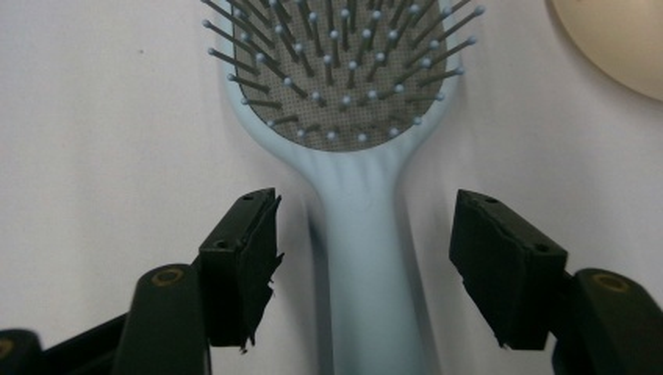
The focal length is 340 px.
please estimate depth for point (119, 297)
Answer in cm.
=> About 11 centimeters from the camera.
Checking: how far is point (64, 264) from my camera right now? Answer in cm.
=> It's roughly 11 centimeters from the lens.
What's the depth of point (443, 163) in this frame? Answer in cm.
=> Around 11 centimeters.
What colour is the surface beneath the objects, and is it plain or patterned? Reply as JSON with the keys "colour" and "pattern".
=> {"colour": "white", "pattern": "plain"}
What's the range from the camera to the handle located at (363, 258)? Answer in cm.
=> Its depth is about 8 centimeters.
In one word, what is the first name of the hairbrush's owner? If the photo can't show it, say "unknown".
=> Unknown
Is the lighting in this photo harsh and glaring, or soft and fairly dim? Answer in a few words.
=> Soft and fairly dim
